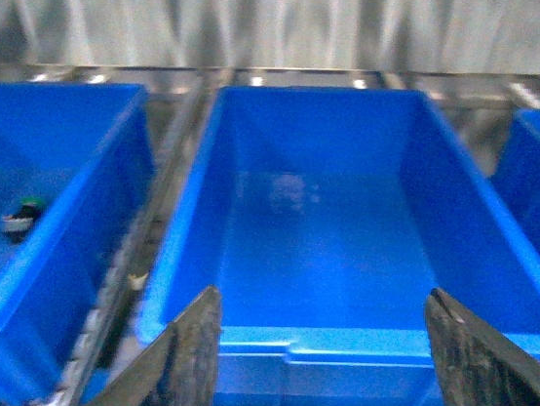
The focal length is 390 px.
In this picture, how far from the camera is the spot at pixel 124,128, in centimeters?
Estimated at 56.0 centimeters.
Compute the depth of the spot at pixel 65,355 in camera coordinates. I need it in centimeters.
41.4 centimeters.
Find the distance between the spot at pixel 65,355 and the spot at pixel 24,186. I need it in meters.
About 0.402 meters.
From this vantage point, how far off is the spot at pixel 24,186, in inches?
It's 27.3 inches away.
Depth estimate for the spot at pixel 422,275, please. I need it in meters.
It's roughly 0.538 meters from the lens.
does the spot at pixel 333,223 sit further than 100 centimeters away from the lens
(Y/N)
N.
